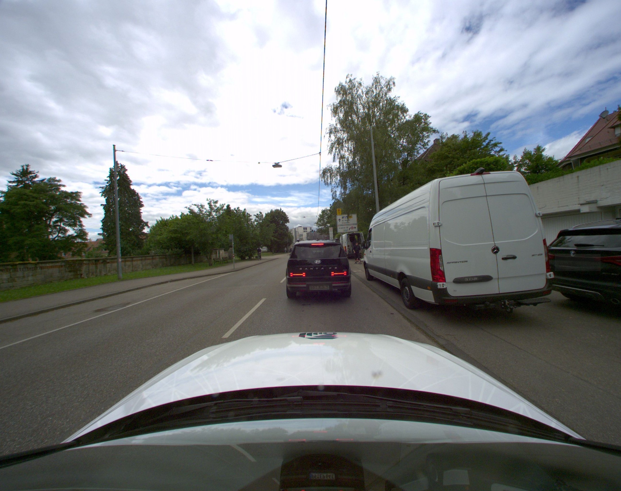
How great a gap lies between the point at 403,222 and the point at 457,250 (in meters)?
1.56

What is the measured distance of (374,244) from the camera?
26.2 feet

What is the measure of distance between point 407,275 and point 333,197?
63.4ft

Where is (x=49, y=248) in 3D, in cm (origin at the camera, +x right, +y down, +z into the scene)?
(-4296, 69, 3761)

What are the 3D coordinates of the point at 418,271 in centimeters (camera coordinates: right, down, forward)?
(204, 53, 458)

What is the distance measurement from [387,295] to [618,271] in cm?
417

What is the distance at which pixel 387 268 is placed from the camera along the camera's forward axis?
6.66m

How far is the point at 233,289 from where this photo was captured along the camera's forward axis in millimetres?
9010

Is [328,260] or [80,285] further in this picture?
[80,285]

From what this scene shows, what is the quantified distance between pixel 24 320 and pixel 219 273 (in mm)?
10566

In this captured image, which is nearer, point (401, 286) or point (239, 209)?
point (401, 286)

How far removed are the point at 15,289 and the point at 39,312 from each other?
7.53 meters

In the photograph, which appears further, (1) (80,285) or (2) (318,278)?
(1) (80,285)

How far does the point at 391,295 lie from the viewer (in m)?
6.61

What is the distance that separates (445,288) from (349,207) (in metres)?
19.0

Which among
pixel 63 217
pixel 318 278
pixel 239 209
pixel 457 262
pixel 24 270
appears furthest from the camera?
pixel 63 217

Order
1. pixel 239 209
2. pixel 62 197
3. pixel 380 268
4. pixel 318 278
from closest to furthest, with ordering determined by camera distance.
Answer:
pixel 318 278, pixel 380 268, pixel 239 209, pixel 62 197

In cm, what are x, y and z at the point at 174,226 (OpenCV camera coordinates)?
(-1547, -191, 2564)

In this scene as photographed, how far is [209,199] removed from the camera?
2209 cm

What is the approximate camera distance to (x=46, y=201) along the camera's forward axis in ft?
114

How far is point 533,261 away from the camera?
3.91 metres

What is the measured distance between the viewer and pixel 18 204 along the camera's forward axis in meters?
33.0

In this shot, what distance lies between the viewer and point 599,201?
7557mm
